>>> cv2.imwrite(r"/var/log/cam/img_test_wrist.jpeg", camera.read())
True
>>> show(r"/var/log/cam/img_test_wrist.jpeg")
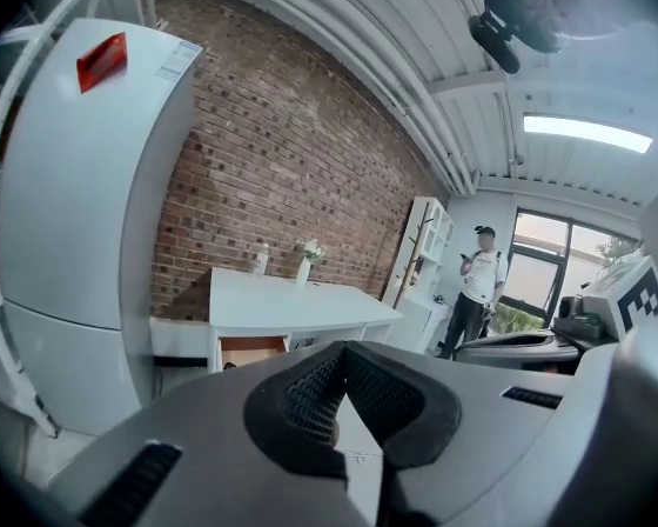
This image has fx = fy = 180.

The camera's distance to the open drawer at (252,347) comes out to 73.9 cm.
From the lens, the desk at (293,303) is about 91.2 cm away.
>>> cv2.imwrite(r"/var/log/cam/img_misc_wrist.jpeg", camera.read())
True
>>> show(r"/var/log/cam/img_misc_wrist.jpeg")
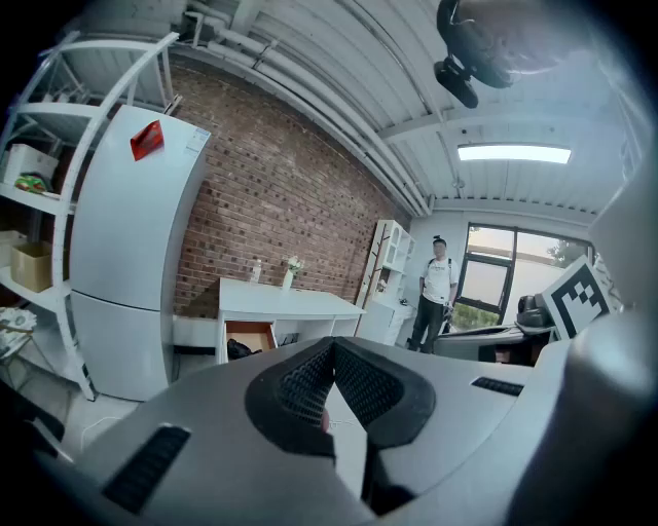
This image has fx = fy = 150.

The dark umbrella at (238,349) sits 67.9 cm from the camera.
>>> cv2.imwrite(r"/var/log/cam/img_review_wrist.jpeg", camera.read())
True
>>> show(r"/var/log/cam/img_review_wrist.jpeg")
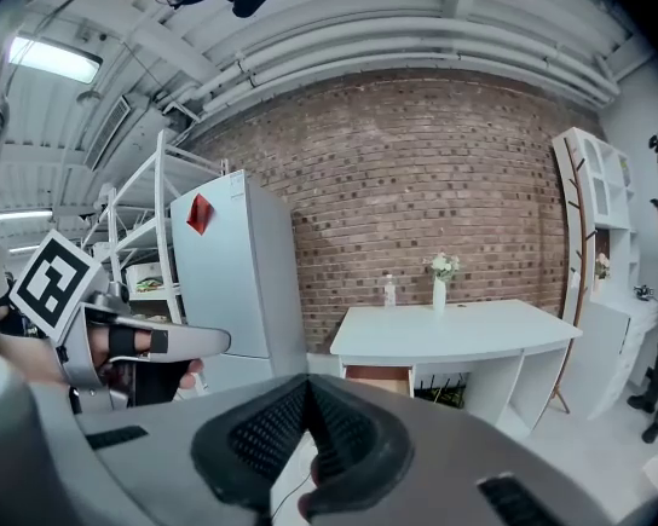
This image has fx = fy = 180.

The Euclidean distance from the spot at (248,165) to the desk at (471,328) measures 180.9 cm.
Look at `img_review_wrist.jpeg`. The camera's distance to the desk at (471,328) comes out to 72.9 cm.
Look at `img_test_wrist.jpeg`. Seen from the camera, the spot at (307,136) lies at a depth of 105.1 cm.
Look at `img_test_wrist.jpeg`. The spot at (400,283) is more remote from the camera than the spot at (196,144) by 83.9 cm.
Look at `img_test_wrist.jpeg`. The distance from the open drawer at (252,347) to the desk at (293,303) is 29.1 cm.
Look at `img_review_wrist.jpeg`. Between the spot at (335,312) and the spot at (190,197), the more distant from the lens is the spot at (335,312).
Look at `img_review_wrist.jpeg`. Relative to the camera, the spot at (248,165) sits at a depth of 132.6 cm.
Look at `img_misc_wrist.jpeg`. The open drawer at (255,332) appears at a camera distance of 89.4 cm.
